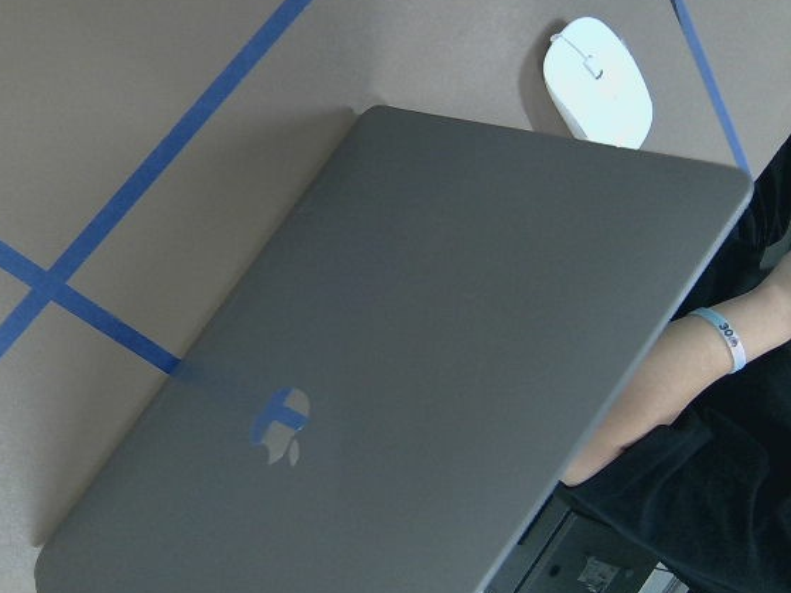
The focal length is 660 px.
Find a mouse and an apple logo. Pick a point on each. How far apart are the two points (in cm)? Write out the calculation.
Mouse: at (592, 75), depth ≈ 40.8 cm
Apple logo: at (280, 421), depth ≈ 27.1 cm
Difference in the image plane ≈ 25.9 cm
Depth difference = 40.8 − 27.1 = 13.7 cm
Straight-line distance = √(difference in the image plane² + depth difference²) = √(25.9² + 13.7²) = 29.3 cm
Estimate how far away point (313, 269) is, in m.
0.313
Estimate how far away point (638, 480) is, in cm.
59.0
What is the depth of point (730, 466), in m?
0.600
